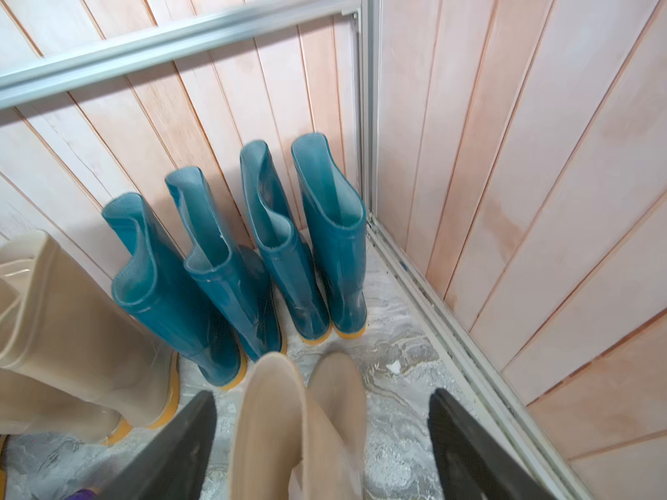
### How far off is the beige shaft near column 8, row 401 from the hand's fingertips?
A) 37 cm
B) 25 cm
A)

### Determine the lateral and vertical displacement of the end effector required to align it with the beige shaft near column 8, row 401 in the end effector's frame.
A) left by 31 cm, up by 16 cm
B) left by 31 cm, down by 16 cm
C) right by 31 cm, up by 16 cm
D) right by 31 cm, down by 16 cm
B)

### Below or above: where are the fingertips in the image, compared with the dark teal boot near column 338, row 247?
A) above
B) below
B)

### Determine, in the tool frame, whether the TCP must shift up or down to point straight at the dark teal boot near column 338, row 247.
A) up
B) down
B)

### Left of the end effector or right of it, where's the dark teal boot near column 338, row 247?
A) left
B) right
B)

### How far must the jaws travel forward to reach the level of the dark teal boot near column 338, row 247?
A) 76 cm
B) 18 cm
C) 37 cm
B)

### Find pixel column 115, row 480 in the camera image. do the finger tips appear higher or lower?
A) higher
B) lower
A)

